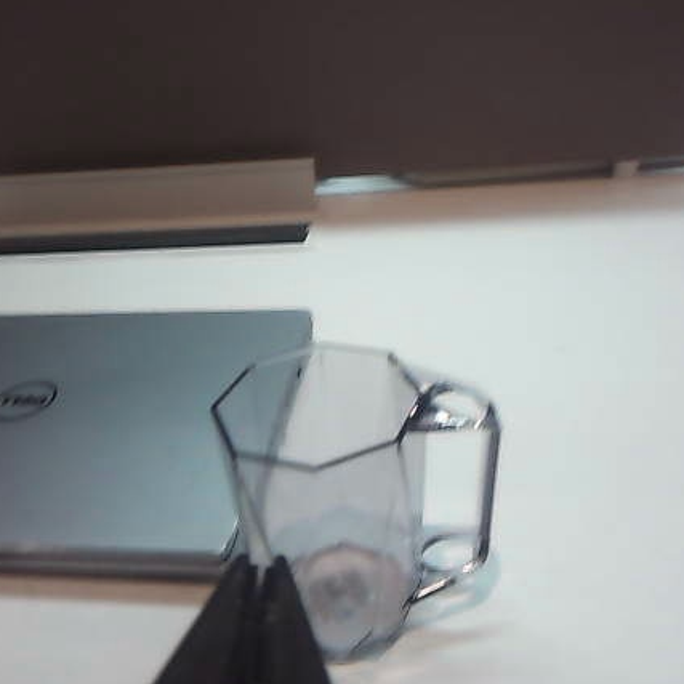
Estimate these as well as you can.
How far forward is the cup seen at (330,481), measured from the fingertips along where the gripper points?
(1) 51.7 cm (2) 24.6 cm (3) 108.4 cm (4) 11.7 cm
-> 4
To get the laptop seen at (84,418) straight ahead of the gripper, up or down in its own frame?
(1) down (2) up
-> 1
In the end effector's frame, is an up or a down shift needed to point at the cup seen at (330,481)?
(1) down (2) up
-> 1
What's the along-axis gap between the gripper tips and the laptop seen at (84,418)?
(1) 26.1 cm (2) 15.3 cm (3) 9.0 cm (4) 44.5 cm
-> 1
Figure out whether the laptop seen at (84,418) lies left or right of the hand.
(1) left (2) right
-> 1
